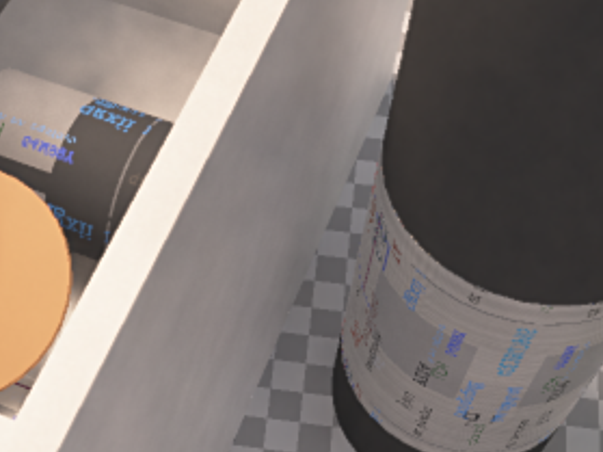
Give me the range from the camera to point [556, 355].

~33.1 centimeters

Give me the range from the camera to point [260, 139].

~29.1 centimeters

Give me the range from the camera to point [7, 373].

~37.7 centimeters

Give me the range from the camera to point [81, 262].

~47.5 centimeters

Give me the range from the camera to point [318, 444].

~44.2 centimeters

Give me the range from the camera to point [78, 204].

~43.0 centimeters

